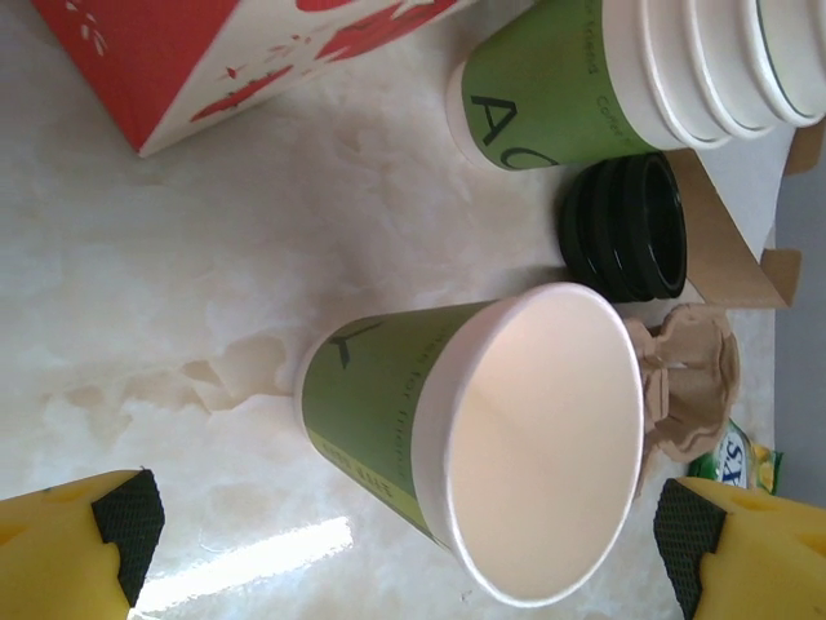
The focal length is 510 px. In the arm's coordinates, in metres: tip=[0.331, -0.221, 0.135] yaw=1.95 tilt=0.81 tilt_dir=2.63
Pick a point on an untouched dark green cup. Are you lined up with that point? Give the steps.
Untouched dark green cup: pixel (368, 413)
Where the gripper would land if it went straight down: (202, 410)
Offset right in the image ≈ 0.025 m
Offset up in the image ≈ 0.006 m
Image right, in the arm's axes = (cos(yaw), sin(yaw)) = (cos(1.95), sin(1.95)) = (-0.370, 0.929)
Image up, in the arm's axes = (-sin(yaw), cos(yaw)) = (-0.929, -0.370)
Move = offset right * image right + offset up * image up = 0.025 * (-0.370, 0.929) + 0.006 * (-0.929, -0.370) = (-0.015, 0.021) m
Goal = tip + move = (0.331, -0.221) + (-0.015, 0.021) = (0.316, -0.200) m
Distance to move = sqrt((-0.015)^2 + 0.021^2) = 0.026 m
Lined up (within 0.02 m)? 0.026 >= 0.02, so no
